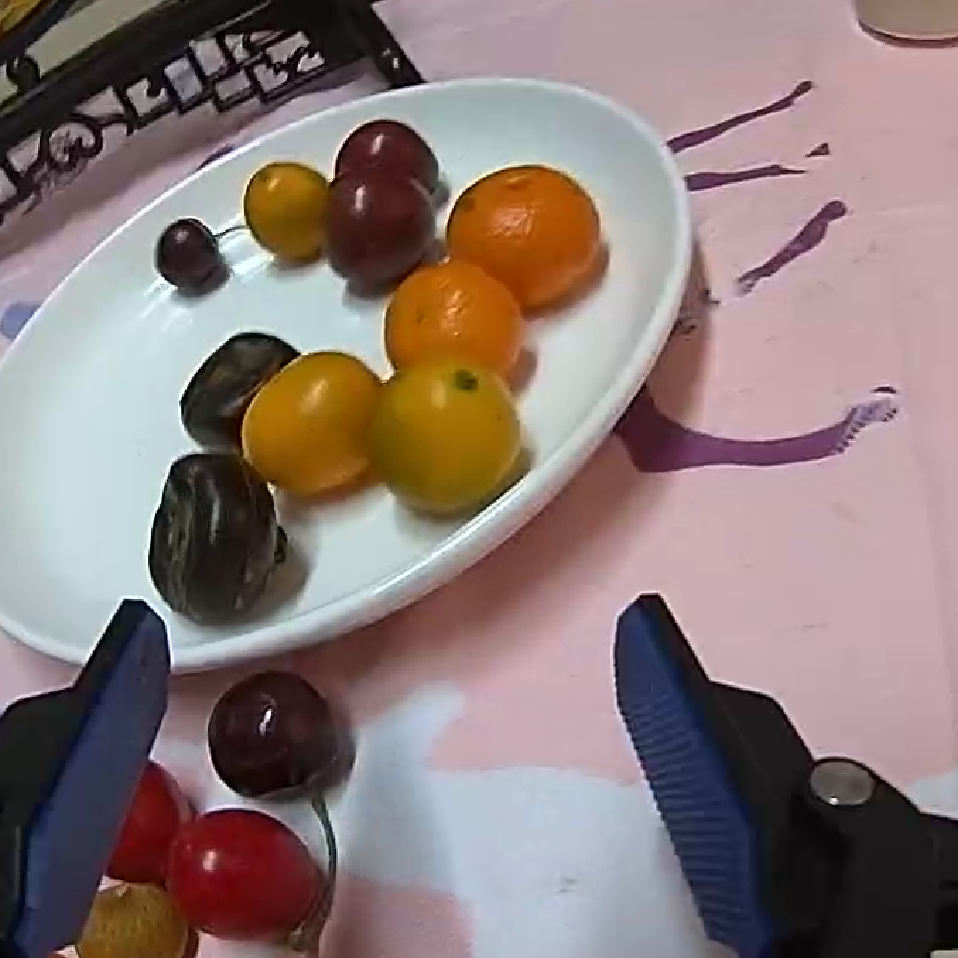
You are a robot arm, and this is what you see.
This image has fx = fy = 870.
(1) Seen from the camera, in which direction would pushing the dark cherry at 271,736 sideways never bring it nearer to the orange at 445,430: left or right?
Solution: left
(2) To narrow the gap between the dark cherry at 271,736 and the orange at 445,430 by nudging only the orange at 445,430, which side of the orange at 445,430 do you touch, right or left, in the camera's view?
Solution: right
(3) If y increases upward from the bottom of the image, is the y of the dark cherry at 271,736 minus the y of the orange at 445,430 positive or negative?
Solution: negative
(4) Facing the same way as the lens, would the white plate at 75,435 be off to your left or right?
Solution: left
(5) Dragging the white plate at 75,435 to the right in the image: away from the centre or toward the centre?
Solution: toward the centre
